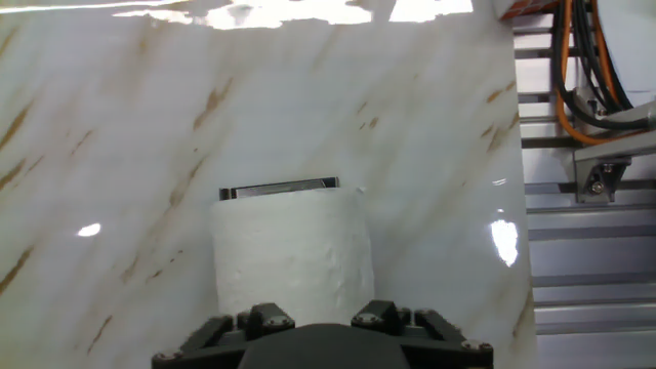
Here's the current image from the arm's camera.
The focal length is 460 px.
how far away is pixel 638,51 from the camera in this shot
409 millimetres
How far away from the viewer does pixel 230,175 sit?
409 millimetres
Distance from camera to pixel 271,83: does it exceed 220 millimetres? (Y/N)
Y
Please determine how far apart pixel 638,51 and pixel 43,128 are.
531 millimetres
